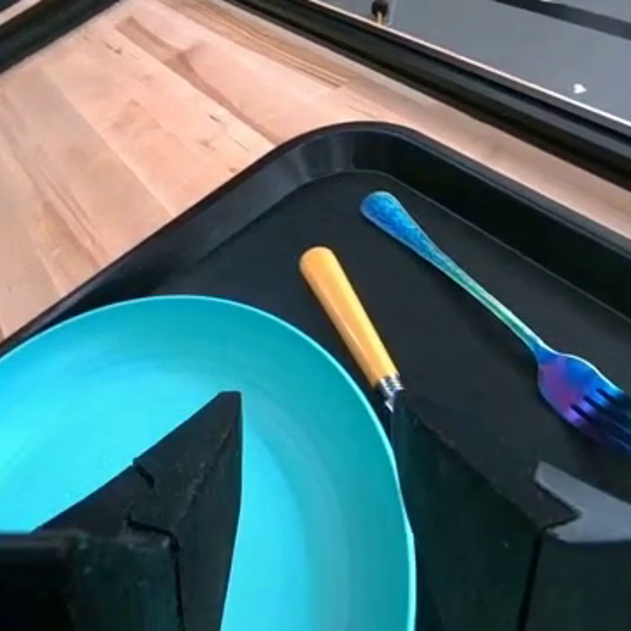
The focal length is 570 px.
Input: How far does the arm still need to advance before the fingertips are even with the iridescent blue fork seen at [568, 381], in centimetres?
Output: 11.6cm
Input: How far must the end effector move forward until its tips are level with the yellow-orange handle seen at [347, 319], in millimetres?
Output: 169mm
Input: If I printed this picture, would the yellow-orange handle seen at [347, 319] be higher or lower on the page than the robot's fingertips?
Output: higher
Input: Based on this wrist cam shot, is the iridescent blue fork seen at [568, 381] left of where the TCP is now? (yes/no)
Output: no
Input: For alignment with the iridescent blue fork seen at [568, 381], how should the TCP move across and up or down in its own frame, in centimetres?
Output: 11.3cm right; 5.2cm down
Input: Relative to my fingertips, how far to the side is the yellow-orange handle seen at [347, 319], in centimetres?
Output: 2.7cm right
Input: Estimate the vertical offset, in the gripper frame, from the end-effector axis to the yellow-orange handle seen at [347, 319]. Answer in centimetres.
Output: 4.5cm down
